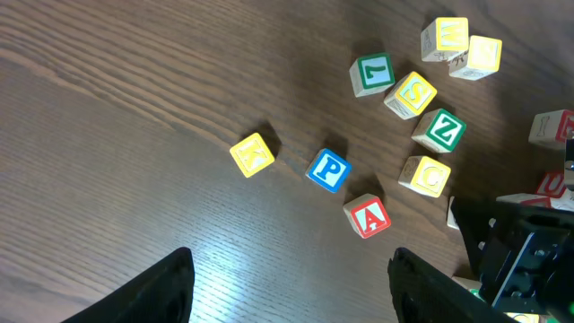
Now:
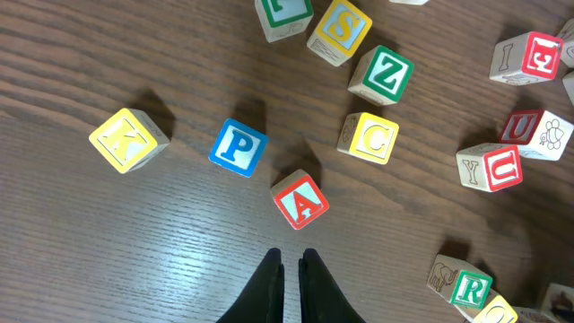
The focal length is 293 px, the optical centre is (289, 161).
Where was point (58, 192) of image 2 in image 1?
[192, 185]
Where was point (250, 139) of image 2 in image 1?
[339, 165]
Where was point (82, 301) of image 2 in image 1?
hidden
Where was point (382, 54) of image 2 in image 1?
[442, 115]
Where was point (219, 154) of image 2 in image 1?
[315, 173]
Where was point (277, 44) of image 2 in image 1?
[362, 99]
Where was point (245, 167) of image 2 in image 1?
[332, 185]
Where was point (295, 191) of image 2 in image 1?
[366, 208]
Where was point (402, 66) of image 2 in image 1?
[457, 125]
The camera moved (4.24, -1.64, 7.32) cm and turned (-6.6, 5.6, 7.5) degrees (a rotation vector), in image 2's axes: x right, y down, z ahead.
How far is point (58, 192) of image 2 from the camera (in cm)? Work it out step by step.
Match in image 1: (192, 185)
Lens distortion: small
With the camera's turn undone = (192, 185) rotated by (6.6, -5.6, -7.5) degrees = (162, 166)
Shift in x = 162 − 58 = 104 px
Pixels from centre = 162 − 289 = -127 px
Depth = (focal length × move right − pixels from centre × move ahead) ÷ shift = (293 × 4.24 − (-127) × 7.32) ÷ 104 = (1242.32 − (-929.64)) ÷ 104 = 2171.96 ÷ 104 = 20.9 cm
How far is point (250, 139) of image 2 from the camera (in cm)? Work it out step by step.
Match in image 1: (339, 165)
Lens distortion: small
With the camera's turn undone = (339, 165) rotated by (6.6, -5.6, -7.5) degrees = (308, 127)
Shift in x = 308 − 250 = 58 px
Pixels from centre = 308 − 289 = 19 px
Depth = (focal length × move right − pixels from centre × move ahead) ÷ shift = (293 × 4.24 − 19 × 7.32) ÷ 58 = (1242.32 − 139.08) ÷ 58 = 1103.24 ÷ 58 = 19.0 cm
